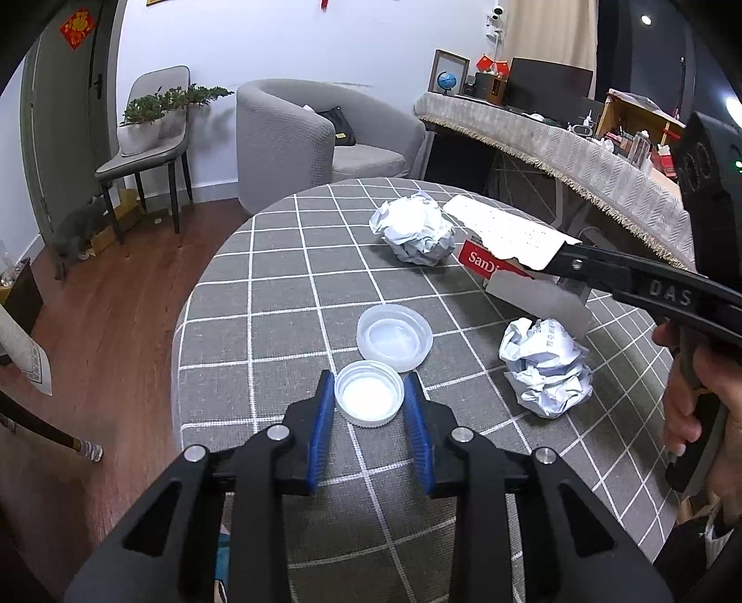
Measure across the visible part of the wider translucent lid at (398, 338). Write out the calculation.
Actual size ≈ 4.1 cm
Edges: (357, 322), (429, 350)
Apparent size = sqrt((429 - 357)^2 + (350 - 322)^2) = 77 px
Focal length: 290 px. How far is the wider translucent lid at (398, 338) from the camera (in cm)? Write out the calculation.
Distance = focal length * actual size / apparent size = 290 * 4.1 / 77 = 15.4 cm
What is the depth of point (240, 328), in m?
0.145
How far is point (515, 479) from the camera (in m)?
0.061
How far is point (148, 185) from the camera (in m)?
1.113
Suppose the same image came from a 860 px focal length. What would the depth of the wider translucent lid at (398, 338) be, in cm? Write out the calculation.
Distance = focal length * actual size / apparent size = 860 * 4.1 / 77 = 45.8 cm
